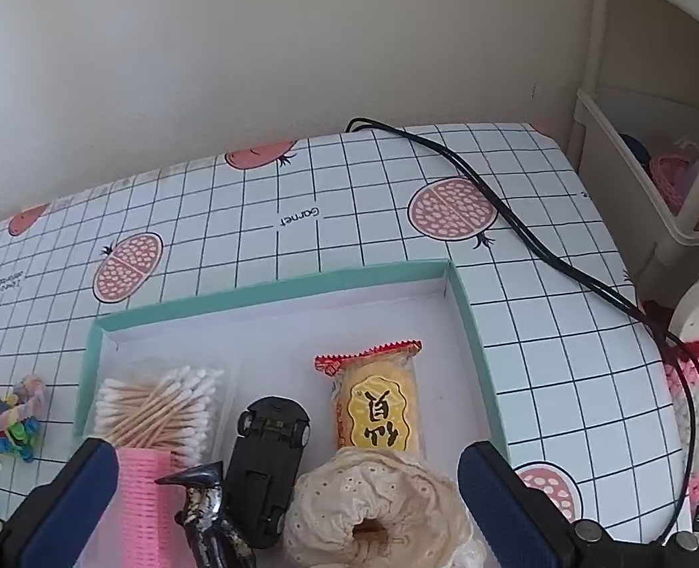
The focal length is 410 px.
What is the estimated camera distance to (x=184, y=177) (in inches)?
13.87

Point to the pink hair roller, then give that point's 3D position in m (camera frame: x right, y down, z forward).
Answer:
[144,546], at (-0.093, 0.123, 0.147)

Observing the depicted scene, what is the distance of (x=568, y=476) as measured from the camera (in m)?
0.184

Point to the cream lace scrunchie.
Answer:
[378,546]

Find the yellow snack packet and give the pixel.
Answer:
(374,402)

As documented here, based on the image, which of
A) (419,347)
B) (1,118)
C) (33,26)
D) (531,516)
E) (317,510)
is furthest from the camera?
(1,118)

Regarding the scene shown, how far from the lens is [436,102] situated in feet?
1.360

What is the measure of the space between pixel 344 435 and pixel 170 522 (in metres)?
0.096

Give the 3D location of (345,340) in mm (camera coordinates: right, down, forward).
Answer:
(-2, 33, 237)

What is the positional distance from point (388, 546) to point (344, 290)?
0.145 metres

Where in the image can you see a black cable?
(508, 215)

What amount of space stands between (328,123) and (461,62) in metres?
0.162

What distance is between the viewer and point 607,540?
57 millimetres

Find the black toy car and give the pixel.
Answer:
(271, 459)

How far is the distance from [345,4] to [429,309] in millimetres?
295

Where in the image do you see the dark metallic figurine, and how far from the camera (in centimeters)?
(224, 559), 14.0 centimeters

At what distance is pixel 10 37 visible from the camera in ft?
0.877

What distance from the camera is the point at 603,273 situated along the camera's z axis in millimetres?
252

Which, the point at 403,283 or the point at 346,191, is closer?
the point at 403,283

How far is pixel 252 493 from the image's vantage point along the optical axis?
0.166 meters

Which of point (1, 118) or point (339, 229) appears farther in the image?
point (1, 118)

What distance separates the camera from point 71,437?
21.7cm

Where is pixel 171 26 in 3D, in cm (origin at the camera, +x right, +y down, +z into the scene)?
(-16.0, -25.9, 31.9)
